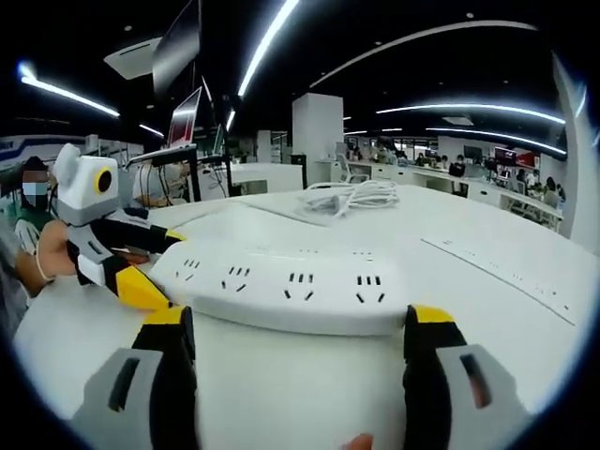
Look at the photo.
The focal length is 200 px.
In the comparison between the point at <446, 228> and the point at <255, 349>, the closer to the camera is the point at <255, 349>.
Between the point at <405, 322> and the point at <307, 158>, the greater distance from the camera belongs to the point at <307, 158>.
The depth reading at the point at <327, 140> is 4396 mm.
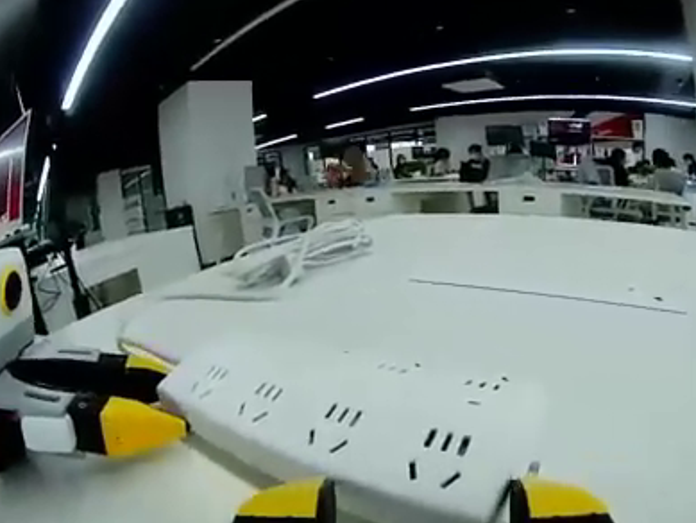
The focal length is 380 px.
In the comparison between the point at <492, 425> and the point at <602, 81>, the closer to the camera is the point at <492, 425>.
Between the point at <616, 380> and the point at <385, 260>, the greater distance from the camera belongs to the point at <385, 260>.
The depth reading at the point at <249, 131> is 4739 mm.
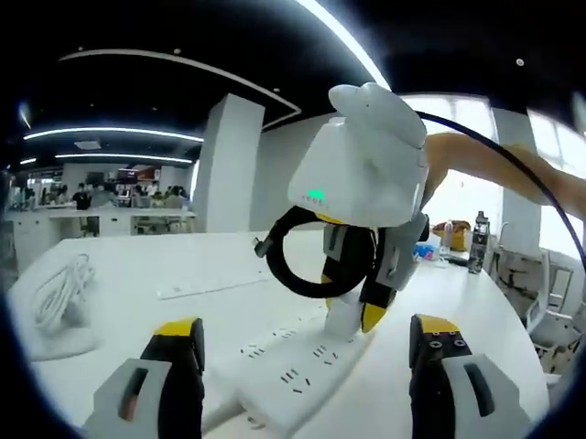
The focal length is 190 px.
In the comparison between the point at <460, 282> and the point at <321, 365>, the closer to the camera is the point at <321, 365>.
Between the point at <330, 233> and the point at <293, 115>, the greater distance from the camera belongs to the point at <293, 115>.
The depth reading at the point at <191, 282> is 325 mm.
